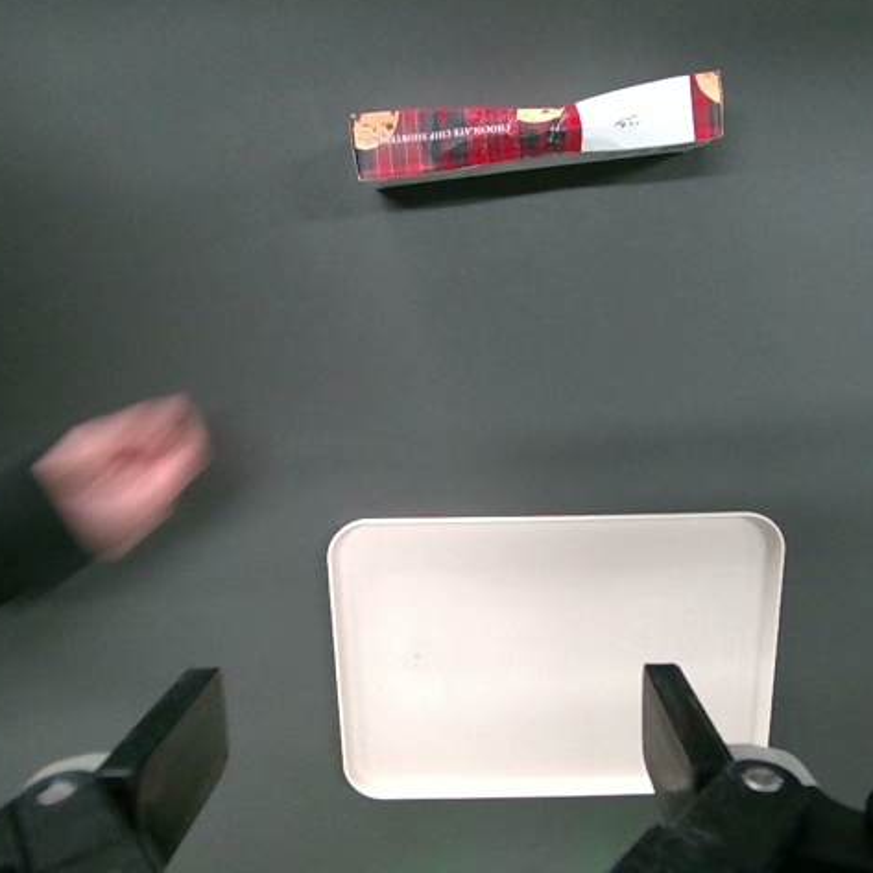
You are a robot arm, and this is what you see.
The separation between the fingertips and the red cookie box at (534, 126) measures thirty-eight centimetres.
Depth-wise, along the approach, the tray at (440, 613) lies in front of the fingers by forty centimetres.
